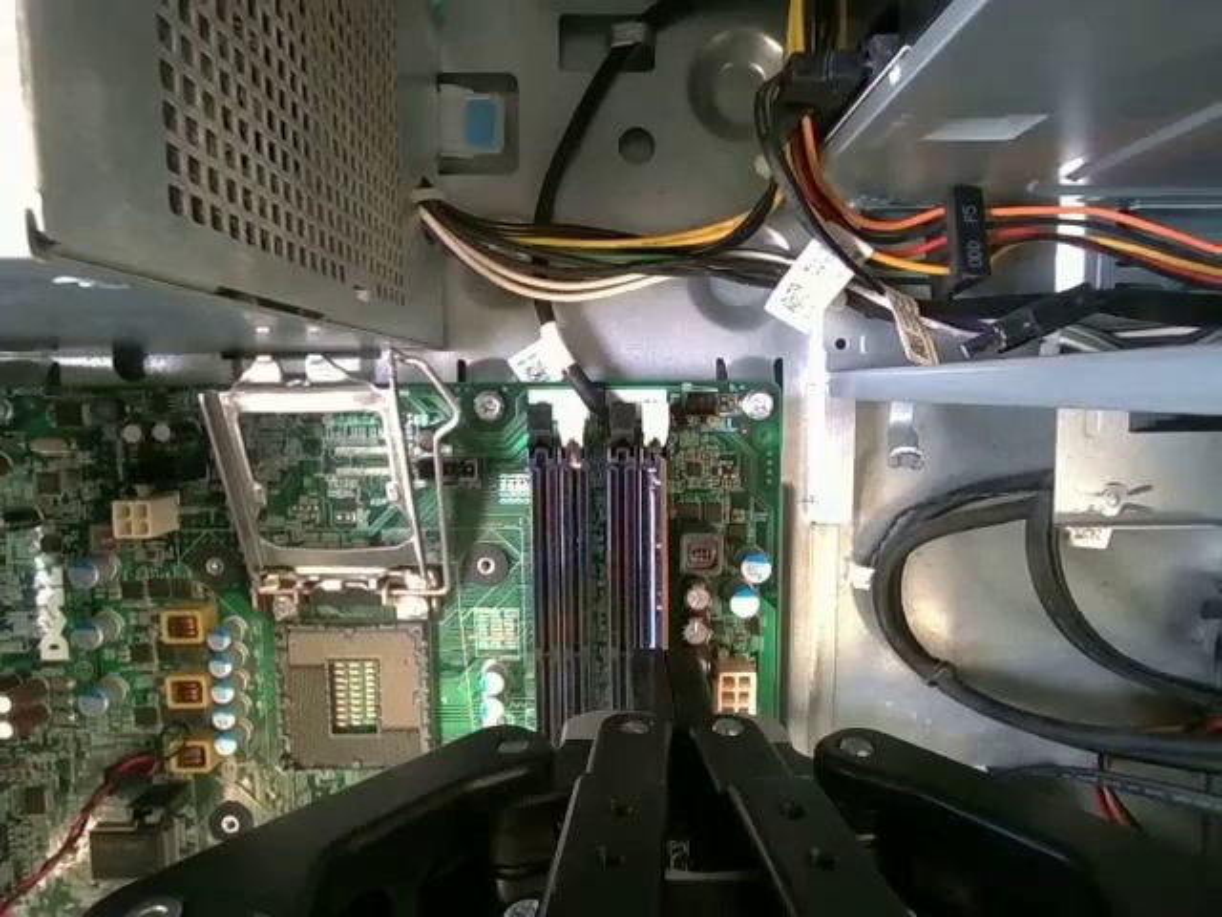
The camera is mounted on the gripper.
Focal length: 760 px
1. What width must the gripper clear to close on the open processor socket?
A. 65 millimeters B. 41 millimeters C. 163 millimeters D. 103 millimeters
B
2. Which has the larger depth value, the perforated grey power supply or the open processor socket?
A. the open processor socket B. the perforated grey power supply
A
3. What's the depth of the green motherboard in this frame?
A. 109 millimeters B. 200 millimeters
B
